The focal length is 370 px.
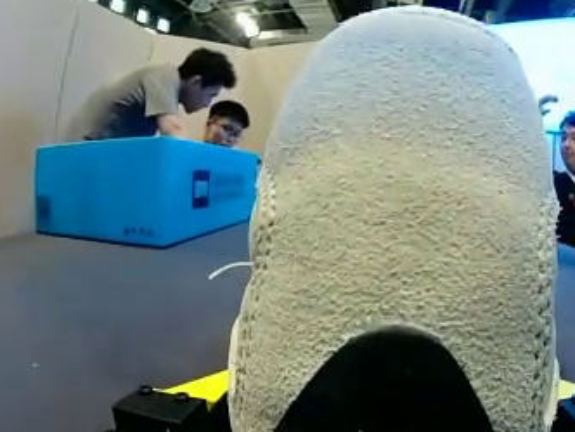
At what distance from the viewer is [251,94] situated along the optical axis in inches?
106.97

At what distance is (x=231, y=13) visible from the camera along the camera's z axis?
4.960 m

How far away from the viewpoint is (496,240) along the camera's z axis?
0.177 feet

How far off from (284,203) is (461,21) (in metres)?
0.054

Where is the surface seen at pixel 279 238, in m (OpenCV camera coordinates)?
(-0.001, 0.004, 0.066)

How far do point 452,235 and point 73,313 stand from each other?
0.875ft

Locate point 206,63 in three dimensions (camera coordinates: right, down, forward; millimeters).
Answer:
(-307, -526, 1196)

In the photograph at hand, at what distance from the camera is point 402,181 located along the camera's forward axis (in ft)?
0.195

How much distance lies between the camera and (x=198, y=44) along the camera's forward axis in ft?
8.348

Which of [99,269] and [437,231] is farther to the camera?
[99,269]

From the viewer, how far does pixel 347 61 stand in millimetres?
69

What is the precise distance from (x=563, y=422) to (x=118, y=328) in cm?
23.9

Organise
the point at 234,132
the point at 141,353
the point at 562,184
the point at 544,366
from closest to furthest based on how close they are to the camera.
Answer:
the point at 544,366, the point at 141,353, the point at 562,184, the point at 234,132

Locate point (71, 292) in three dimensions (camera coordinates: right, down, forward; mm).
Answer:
(-192, 60, 274)

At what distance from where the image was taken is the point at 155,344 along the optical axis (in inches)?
7.83

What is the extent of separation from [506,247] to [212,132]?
5.477 ft

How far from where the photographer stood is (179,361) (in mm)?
181

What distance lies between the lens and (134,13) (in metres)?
4.127

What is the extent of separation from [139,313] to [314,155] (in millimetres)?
226

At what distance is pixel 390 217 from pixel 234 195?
2.074 ft

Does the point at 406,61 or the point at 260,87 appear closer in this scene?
the point at 406,61

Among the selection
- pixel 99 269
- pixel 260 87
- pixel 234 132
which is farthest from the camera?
pixel 260 87

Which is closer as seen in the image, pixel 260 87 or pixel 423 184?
pixel 423 184
